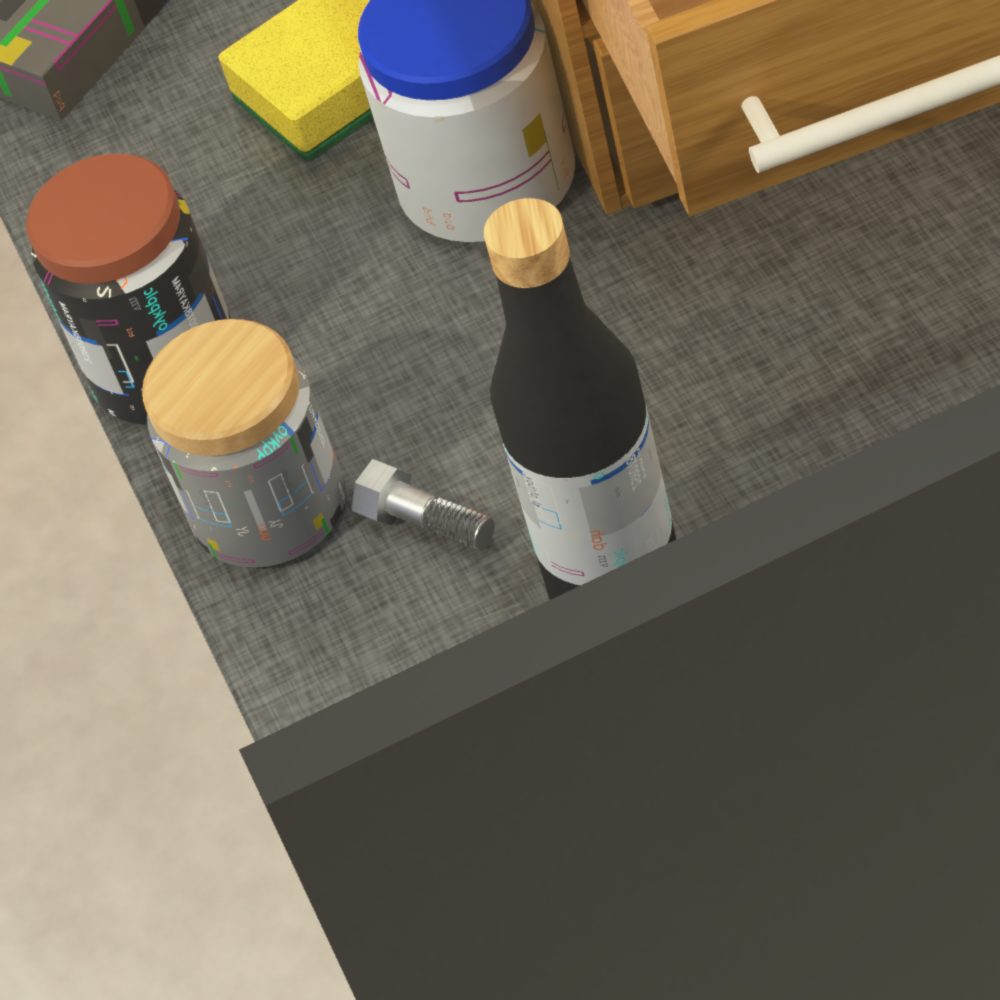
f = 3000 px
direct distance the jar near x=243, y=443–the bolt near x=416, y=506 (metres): 0.1
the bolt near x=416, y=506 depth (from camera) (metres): 1.3
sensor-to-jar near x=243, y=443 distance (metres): 1.3
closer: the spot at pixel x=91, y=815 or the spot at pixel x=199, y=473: spot at pixel x=199, y=473
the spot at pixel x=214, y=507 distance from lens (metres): 1.3
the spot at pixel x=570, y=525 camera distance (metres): 1.2
